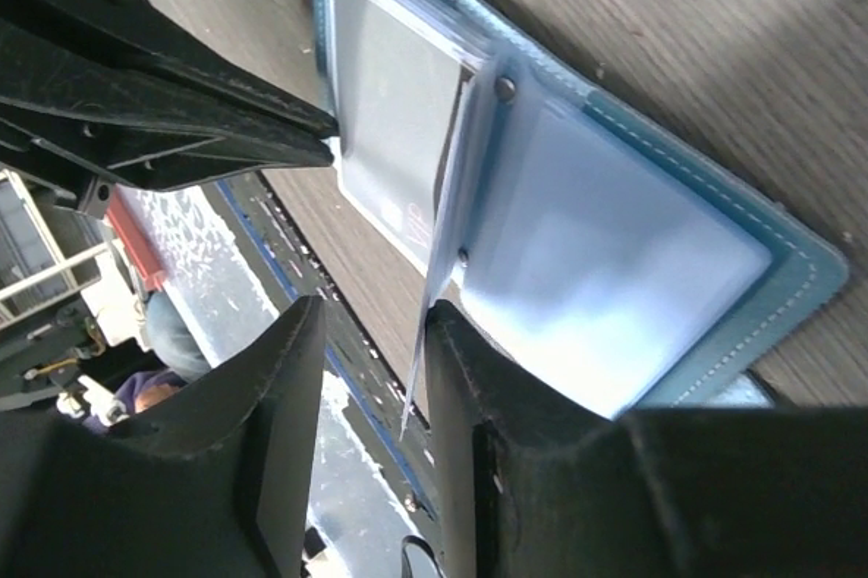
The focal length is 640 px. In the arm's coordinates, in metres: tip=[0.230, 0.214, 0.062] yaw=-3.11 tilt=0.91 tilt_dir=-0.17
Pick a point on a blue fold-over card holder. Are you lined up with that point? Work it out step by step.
Blue fold-over card holder: at (635, 270)
Where the gripper would land, going straight down: (513, 226)
Gap right in the image ≈ 0.036 m
Gap up in the image ≈ 0.013 m, ignoring height (the point only appears below the landing spot because of the viewpoint)
Image right, in the arm's axes = (cos(yaw), sin(yaw)) = (cos(-3.11), sin(-3.11)) = (-1.000, -0.032)
Image up, in the arm's axes = (-sin(yaw), cos(yaw)) = (0.032, -1.000)
Move = gap right × image right + gap up × image up = 0.036 × (-1.000, -0.032) + 0.013 × (0.032, -1.000) = (-0.036, -0.014) m
New position = tip + move = (0.230, 0.214) + (-0.036, -0.014) = (0.194, 0.200) m
Distance to move = √((-0.036)² + (-0.014)²) = 0.039 m
Lined up (within 0.02 m)? 0.039 ≥ 0.02, so no
